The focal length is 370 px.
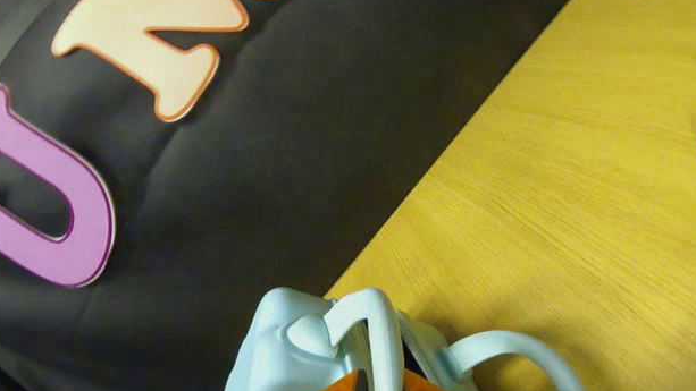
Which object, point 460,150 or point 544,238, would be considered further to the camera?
point 460,150

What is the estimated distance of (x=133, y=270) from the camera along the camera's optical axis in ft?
1.519

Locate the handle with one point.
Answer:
(374, 338)

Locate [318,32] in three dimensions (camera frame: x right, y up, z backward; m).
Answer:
(-0.042, 0.237, -0.421)

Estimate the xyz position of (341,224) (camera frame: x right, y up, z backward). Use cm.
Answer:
(-1.0, -4.7, -51.4)

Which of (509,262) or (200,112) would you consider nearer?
(509,262)

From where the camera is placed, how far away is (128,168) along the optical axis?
1.366 ft

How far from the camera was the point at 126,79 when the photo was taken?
382mm

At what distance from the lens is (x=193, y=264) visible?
484 mm

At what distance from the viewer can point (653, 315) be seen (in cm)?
15.2

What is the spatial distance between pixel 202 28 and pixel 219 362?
59.1 cm

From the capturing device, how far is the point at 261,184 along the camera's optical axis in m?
0.469

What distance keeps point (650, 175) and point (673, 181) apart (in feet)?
0.079

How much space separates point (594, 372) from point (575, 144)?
241 millimetres

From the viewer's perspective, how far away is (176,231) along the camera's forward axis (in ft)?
1.518

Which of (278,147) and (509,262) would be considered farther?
(278,147)

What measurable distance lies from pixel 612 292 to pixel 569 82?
0.300 metres

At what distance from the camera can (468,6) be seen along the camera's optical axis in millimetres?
443
